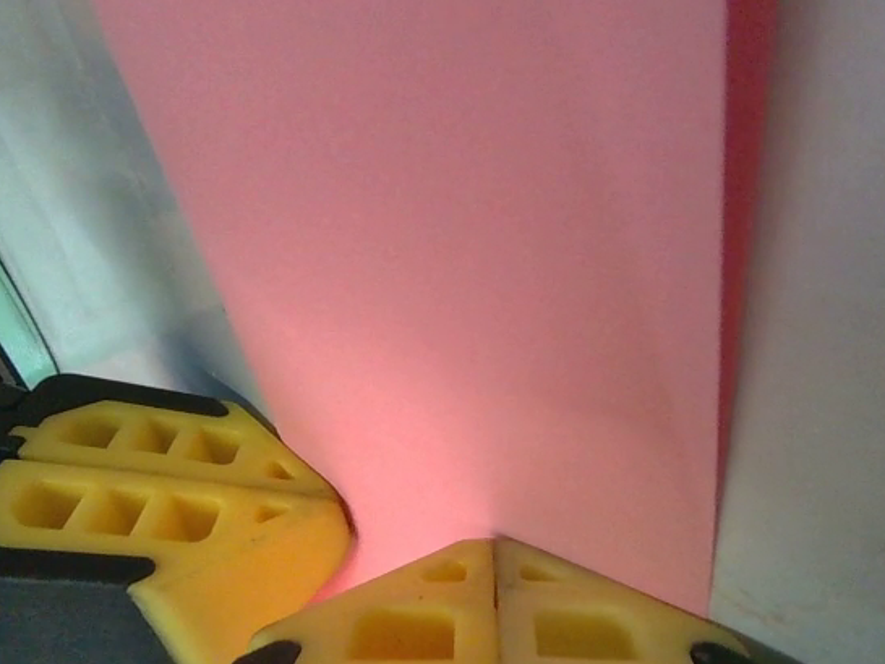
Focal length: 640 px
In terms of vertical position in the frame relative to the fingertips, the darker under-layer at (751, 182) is further up.
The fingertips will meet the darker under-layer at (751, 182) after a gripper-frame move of 2 centimetres to the right, 6 centimetres up and 2 centimetres back.
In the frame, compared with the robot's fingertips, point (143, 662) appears lower.
